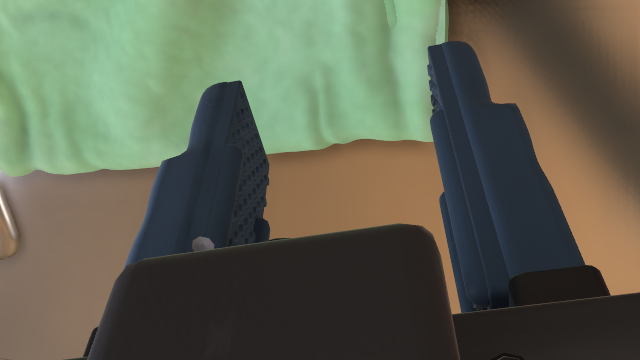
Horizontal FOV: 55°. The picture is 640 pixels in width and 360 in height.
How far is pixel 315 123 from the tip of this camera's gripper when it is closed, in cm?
8.6

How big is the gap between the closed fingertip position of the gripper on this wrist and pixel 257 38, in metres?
0.092

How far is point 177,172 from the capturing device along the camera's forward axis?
12.5 centimetres

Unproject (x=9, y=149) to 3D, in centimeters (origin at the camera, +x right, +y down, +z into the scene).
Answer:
(-14.3, -1.4, 28.2)

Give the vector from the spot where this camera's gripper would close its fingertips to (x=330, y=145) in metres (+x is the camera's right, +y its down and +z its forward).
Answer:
(-0.001, 0.004, 0.096)

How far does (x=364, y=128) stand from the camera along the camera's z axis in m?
0.239

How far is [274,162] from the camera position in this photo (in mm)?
275

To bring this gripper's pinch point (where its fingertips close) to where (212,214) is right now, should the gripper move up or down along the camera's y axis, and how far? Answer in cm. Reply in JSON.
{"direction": "down", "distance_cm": 2.4}

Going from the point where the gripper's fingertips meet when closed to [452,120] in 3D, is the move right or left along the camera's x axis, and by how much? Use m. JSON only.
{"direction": "right", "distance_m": 0.020}

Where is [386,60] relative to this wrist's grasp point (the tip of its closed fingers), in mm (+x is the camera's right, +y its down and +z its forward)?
(19, -26, 71)

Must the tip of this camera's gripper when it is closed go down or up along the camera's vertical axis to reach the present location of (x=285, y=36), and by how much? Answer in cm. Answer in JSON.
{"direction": "up", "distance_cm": 3.6}

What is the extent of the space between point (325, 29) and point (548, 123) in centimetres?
9.4

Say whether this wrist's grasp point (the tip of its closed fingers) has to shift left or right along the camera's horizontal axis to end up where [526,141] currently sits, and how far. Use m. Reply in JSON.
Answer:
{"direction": "right", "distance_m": 0.031}

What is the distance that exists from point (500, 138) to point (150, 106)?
0.174 metres

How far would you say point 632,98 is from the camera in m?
0.227

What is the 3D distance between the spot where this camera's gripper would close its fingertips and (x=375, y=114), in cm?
7.9

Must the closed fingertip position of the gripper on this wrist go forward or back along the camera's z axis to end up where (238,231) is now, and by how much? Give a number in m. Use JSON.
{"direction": "back", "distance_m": 0.030}

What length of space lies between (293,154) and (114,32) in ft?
0.290

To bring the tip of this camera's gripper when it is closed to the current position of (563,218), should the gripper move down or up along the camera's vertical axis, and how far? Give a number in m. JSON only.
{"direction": "down", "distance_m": 0.024}

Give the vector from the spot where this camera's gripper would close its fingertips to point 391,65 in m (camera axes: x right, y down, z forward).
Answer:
(0.021, -0.025, 0.072)
